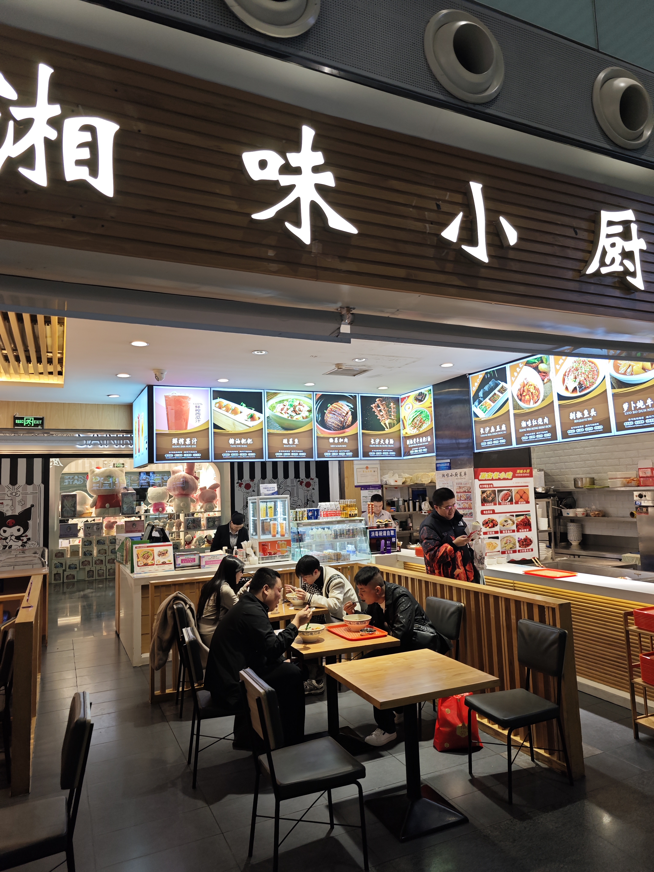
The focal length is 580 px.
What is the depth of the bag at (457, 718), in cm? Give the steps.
Opposite edges: (458, 694), (458, 750)
Physical size ≈ 39.6 cm
Apparent size = 750 − 694 = 56 px
Depth = focal length × physical size / apparent size = 580 × 39.6 / 56 = 410.1 cm
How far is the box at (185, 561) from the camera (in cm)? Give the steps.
Opposite edges: (174, 561), (200, 559)
Physical size ≈ 29.4 cm
Apparent size = √((200 − 174)² + (561 − 559)²) = 26 px
Depth = focal length × physical size / apparent size = 580 × 29.4 / 26 = 655.8 cm
